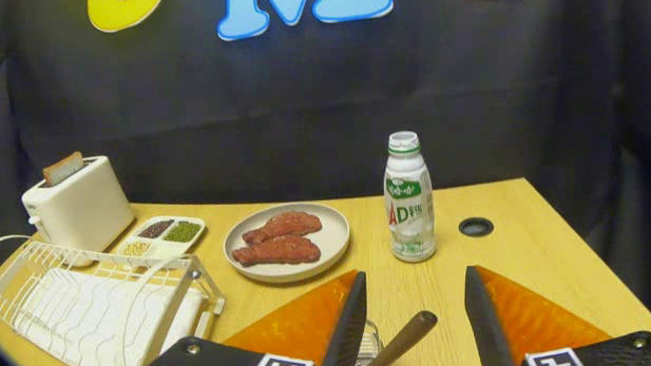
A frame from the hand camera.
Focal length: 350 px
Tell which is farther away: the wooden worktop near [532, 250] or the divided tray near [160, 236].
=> Of the wooden worktop near [532, 250] and the divided tray near [160, 236], the more remote from the camera is the divided tray.
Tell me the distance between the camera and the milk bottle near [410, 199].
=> The z-distance from the camera to the milk bottle near [410, 199] is 41.6 centimeters.
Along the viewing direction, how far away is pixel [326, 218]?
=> Pixel [326, 218] lies at roughly 60.4 centimeters from the camera.
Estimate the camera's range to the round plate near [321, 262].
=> Seen from the camera, the round plate near [321, 262] lies at a depth of 47.0 centimeters.
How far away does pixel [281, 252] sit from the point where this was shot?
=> The range from the camera to pixel [281, 252] is 51.4 centimeters.
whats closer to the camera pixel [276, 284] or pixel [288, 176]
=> Between pixel [276, 284] and pixel [288, 176], the one closer to the camera is pixel [276, 284].
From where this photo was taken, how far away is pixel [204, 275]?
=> The distance from the camera to pixel [204, 275] is 41.9 centimeters.
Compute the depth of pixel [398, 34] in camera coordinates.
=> From the lens, pixel [398, 34] is about 57.6 centimeters away.
